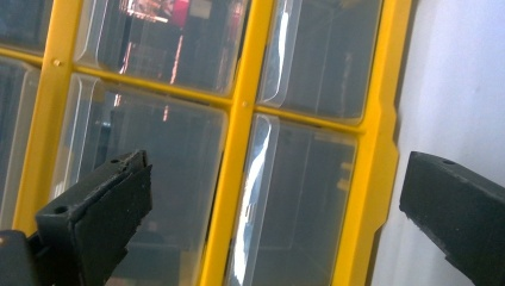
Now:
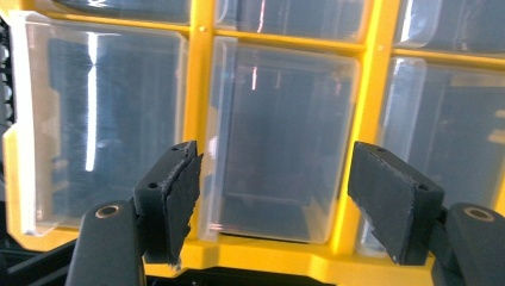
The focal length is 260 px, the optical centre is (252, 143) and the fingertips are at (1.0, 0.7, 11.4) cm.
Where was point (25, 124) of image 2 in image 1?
out of view
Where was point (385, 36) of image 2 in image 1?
[248, 94]
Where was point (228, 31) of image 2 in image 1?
[89, 69]
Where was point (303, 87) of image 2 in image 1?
[171, 132]
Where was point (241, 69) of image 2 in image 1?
[102, 110]
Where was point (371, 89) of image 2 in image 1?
[235, 140]
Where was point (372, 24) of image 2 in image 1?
[238, 82]
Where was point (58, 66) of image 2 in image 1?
out of view
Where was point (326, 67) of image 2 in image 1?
[196, 115]
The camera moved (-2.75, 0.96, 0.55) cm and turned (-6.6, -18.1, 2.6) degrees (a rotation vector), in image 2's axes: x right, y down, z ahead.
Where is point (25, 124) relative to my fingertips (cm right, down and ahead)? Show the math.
In image 1: out of view, so can't triangulate
Depth by eye ≈ 13.9 cm
Right of the camera ≈ -12.3 cm
Down from the camera ≈ -1.0 cm
From the fingertips = (right, down, depth) - fingertips = (-12.3, -1.0, 13.9) - (1.0, 0.7, 11.4) = (-13.3, -1.7, 2.5) cm
Would closing now pinch that exact spot? no
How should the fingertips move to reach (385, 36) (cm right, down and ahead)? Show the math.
In image 1: (248, 94)
Lens distortion: small
With the camera's turn undone = (248, 94) rotated by (6.6, 18.1, -2.6) degrees = (331, 57)
Parallax in x = 331 - 385 = -54 px
Pixels from centre = 331 - 252 = 79 px
Depth = (focal length × move right - pixels from centre × move ahead) / parallax = (260 × (-2.75) - 79 × 0.55) / (-54) = (-715 - 43.45) / (-54) = -758.45 / (-54) = 14.0 cm
Right of the camera = (x - centre x) × depth / focal length = (385 - 252) × 14.0 / 260 = 7.2 cm
Down from the camera = (y - centre y) × depth / focal length = (36 - 143) × 14.0 / 260 = -5.8 cm
From the fingertips = (right, down, depth) - fingertips = (7.2, -5.8, 14.0) - (1.0, 0.7, 11.4) = (6.2, -6.5, 2.6) cm
Would closing now pinch that exact spot? no
